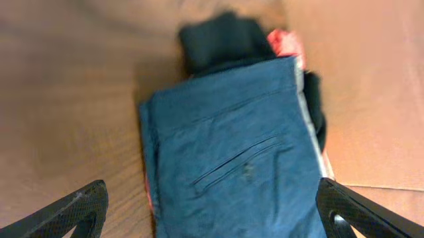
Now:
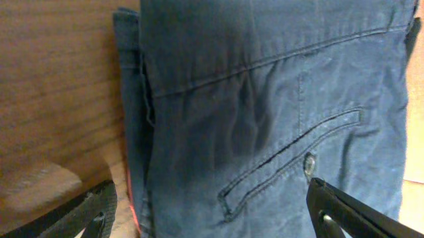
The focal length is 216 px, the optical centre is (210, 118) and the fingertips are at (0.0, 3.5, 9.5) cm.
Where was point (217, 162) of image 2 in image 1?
[190, 168]
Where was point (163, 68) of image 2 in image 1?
[161, 125]
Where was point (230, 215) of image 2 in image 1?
[198, 194]
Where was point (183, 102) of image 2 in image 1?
[170, 140]
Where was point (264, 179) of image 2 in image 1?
[217, 177]
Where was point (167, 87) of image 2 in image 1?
[163, 133]
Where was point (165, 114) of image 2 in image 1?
[163, 146]
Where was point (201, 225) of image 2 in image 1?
[182, 199]
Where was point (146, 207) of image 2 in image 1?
[155, 193]
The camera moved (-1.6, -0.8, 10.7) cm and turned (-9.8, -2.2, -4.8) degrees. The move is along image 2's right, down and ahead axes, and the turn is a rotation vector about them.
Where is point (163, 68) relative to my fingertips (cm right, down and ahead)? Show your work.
Match in image 1: (161, 125)
Lens distortion: small, but the point shifts too little to triangulate reliably
Depth by eye ~ 9.6 cm
Right of the camera = (x - centre x) * depth / focal length = (163 - 210) * 9.6 / 216 = -2.1 cm
Down from the camera = (y - centre y) * depth / focal length = (68 - 118) * 9.6 / 216 = -2.2 cm
From the fingertips = (right, down, depth) - fingertips = (-2.1, -2.2, 9.6) - (0.0, 3.5, 9.5) = (-2.1, -5.7, 0.1) cm
Between the fingers? no
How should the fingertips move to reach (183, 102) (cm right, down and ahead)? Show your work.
Match in image 1: (170, 140)
Lens distortion: small
Corrected for the turn = (170, 140) rotated by (9.8, 2.2, 4.8) degrees = (178, 100)
Parallax in x = 178 - 183 = -5 px, too small to triangulate
Depth by eye ~ 10.2 cm
Right of the camera = (x - centre x) * depth / focal length = (183 - 210) * 10.2 / 216 = -1.3 cm
Down from the camera = (y - centre y) * depth / focal length = (102 - 118) * 10.2 / 216 = -0.8 cm
From the fingertips = (right, down, depth) - fingertips = (-1.3, -0.8, 10.2) - (0.0, 3.5, 9.5) = (-1.3, -4.3, 0.7) cm
Between the fingers? no
